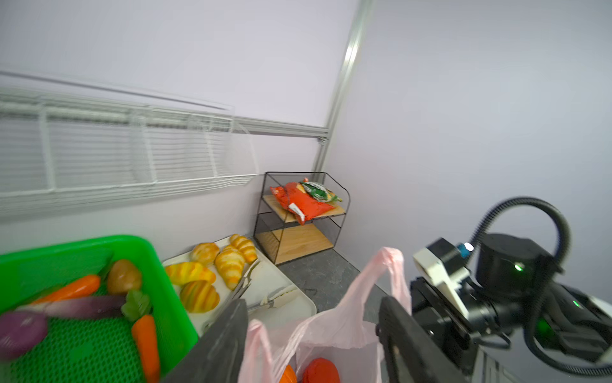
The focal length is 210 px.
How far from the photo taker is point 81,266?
0.47 meters

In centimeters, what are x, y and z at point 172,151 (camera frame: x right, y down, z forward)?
(-33.8, -8.5, 52.9)

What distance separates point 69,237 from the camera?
1.502ft

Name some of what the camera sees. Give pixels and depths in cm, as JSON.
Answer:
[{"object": "red tomato", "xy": [320, 369], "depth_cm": 42.8}]

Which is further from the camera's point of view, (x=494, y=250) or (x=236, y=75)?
(x=236, y=75)

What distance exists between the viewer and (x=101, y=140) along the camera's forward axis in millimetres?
425

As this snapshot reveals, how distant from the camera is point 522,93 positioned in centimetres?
54.7

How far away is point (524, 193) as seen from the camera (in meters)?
0.56

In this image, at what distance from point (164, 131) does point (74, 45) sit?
0.18 metres

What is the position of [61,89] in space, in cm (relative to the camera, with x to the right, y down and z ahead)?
(-41.7, -15.5, 35.9)

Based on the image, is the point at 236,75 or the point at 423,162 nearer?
the point at 236,75

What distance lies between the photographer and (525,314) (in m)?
0.27

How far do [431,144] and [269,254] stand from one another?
24.52 inches

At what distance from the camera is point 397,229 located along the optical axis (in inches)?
30.49

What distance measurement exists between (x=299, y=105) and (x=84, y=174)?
58.6cm

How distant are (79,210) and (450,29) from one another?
1.04 m

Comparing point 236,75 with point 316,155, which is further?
point 316,155

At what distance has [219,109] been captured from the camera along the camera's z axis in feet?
1.85
